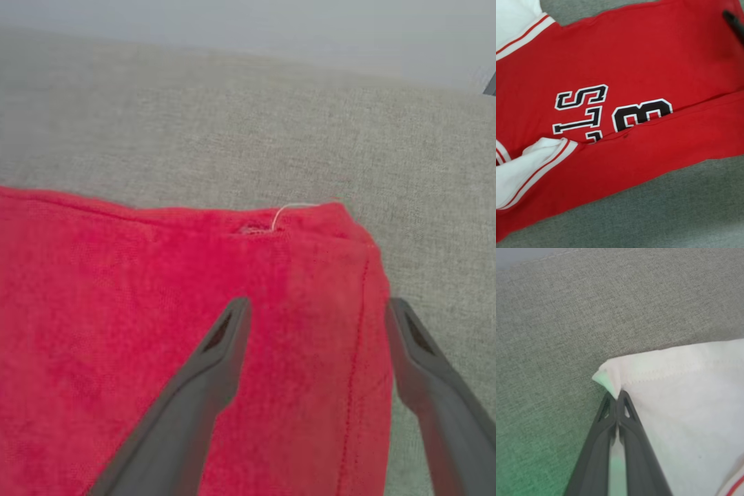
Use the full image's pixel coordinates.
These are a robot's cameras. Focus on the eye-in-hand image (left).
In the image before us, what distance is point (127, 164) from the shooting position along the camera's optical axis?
0.196 m

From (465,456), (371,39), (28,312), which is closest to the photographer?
(465,456)

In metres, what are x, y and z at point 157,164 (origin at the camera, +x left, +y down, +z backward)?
(0.046, -0.044, -0.193)

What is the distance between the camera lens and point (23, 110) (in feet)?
0.734

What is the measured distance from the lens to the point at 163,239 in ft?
0.554

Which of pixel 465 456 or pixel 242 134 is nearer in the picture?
pixel 465 456

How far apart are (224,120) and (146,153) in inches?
1.84

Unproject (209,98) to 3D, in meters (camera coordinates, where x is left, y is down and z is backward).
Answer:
(0.023, -0.091, -0.214)

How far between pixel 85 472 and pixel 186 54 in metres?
0.237

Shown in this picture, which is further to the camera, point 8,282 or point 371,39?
point 371,39

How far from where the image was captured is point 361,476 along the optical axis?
0.125 m

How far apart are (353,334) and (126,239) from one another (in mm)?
113

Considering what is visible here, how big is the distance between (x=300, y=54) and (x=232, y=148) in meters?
0.271

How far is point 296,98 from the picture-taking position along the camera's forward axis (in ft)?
0.683

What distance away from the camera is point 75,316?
0.163 metres

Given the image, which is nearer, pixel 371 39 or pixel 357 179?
pixel 357 179

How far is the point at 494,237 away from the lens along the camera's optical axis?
0.505ft

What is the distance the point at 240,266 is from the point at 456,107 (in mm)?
170

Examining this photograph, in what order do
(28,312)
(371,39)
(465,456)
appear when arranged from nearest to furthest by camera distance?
(465,456)
(28,312)
(371,39)

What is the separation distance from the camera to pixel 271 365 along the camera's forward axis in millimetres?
141

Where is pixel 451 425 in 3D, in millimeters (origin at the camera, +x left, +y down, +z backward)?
(-39, 35, -60)

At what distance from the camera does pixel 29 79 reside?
0.238 m

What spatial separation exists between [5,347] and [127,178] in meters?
0.092
